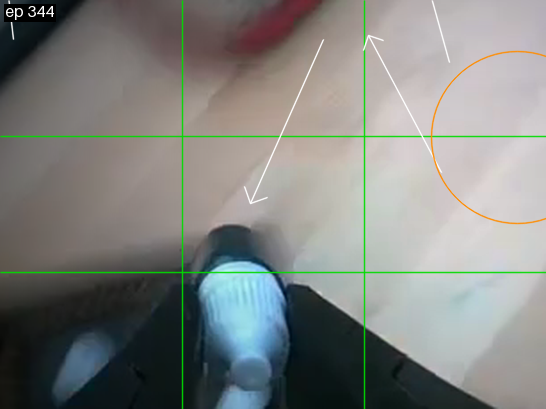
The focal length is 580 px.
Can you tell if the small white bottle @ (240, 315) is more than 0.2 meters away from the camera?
no
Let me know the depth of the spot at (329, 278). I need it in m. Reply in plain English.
The photo places the spot at (329, 278) at a depth of 0.304 meters.
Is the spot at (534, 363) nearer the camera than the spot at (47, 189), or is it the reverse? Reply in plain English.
Of the spot at (534, 363) and the spot at (47, 189), nearest the camera position is the spot at (534, 363).
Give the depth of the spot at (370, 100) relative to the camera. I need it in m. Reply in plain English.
The estimated depth of the spot at (370, 100) from the camera is 0.338 meters.
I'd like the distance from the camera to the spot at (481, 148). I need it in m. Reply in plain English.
Relative to the camera, the spot at (481, 148) sits at a depth of 0.325 meters.
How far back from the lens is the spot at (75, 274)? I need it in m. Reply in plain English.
Looking through the camera, the spot at (75, 274) is about 0.310 meters away.
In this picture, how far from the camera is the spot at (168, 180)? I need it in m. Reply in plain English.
The camera is separated from the spot at (168, 180) by 0.328 meters.
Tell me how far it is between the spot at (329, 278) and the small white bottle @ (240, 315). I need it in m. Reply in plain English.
A straight line from the spot at (329, 278) to the small white bottle @ (240, 315) would be 0.212 meters long.
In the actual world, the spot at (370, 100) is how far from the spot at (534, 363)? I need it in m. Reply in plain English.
Between the spot at (370, 100) and the spot at (534, 363), the distance is 0.157 meters.
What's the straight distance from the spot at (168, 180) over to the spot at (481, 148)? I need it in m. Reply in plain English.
The distance separating the spot at (168, 180) and the spot at (481, 148) is roughly 0.170 meters.
